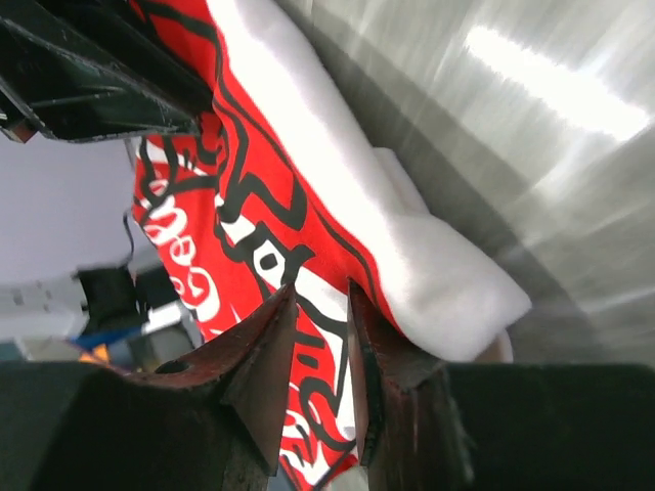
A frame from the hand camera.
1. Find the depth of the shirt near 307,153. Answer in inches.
roughly 4.4 in
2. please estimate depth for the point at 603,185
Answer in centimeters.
roughly 7.0 cm
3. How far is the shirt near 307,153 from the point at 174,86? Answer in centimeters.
roughly 11.6 cm
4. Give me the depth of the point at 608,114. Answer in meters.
roughly 0.065 m
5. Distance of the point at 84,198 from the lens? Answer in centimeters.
roughly 73.9 cm
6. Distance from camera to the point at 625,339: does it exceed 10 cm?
nope
